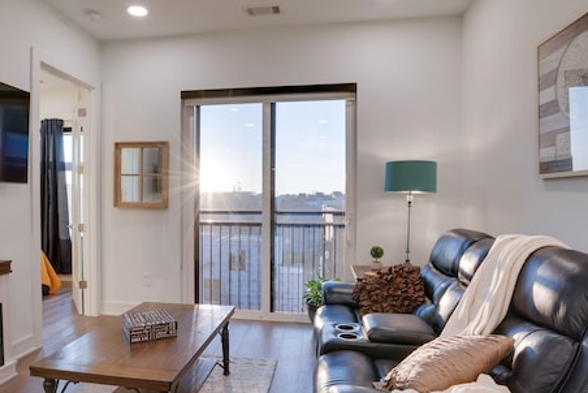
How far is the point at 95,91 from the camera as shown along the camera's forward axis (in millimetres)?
4021

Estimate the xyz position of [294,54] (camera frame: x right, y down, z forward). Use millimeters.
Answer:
(-13, -1386, 3983)

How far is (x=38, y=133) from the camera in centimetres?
314

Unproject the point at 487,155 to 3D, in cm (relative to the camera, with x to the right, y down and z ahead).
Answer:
(146, -31, 330)

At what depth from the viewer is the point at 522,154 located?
8.94ft

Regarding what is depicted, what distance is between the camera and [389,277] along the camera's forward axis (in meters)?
2.77

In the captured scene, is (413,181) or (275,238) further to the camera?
(275,238)

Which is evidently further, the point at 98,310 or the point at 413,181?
the point at 98,310

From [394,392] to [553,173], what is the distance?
1621mm

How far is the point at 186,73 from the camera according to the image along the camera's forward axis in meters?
4.06

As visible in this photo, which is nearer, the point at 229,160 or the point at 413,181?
the point at 413,181

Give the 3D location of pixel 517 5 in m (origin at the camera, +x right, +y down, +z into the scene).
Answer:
(1.43, -1.24, 2.85)

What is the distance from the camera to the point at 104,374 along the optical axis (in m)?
1.66

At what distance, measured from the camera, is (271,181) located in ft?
13.7

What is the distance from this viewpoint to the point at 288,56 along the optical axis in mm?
3989

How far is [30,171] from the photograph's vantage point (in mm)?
3042

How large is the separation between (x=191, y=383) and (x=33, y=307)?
67.4 inches

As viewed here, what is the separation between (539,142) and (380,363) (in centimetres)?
155

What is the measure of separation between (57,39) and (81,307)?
2694mm

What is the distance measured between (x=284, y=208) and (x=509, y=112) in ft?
6.94

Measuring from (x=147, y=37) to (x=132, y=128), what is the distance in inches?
37.5
